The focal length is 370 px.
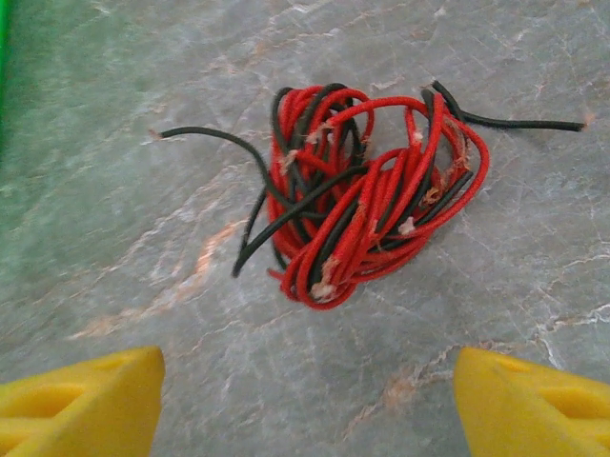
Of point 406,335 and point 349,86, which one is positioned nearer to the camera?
point 406,335

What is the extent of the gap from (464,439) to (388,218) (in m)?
0.097

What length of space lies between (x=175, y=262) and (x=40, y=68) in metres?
0.183

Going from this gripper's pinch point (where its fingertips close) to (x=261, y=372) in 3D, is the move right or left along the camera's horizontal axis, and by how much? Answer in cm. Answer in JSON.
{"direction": "left", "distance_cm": 2.3}

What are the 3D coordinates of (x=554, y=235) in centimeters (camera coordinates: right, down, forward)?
(9.9, 0.4, 14.9)

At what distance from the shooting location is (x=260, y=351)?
0.178 m

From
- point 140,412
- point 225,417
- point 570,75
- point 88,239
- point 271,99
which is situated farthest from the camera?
point 88,239

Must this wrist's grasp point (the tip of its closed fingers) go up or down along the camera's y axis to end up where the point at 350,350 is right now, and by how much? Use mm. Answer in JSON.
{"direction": "down", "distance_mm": 21}

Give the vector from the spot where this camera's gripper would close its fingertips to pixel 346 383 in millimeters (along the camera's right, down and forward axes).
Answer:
(16, 34, 70)

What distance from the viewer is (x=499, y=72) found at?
165 mm

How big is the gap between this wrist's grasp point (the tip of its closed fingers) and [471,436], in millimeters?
41

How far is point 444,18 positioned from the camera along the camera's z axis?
17.7 cm

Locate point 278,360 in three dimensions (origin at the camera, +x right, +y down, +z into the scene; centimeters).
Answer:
(-1.4, 6.3, 17.4)

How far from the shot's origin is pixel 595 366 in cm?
13.8

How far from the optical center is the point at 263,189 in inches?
7.42

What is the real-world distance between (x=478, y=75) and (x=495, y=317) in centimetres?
10.7

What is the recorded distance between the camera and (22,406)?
0.222ft

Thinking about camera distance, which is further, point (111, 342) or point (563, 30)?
point (111, 342)

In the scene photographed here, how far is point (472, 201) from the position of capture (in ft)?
0.525

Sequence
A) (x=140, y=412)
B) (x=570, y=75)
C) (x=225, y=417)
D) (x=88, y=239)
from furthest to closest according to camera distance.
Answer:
(x=88, y=239) → (x=225, y=417) → (x=570, y=75) → (x=140, y=412)

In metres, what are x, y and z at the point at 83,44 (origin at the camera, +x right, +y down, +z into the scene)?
(-0.152, -0.122, 0.248)

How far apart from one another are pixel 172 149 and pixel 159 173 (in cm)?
1.6

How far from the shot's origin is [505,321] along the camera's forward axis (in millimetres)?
149

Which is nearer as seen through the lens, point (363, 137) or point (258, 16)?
point (363, 137)

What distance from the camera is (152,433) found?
88mm

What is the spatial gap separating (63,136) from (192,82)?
0.098 meters

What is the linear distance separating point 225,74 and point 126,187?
87 millimetres
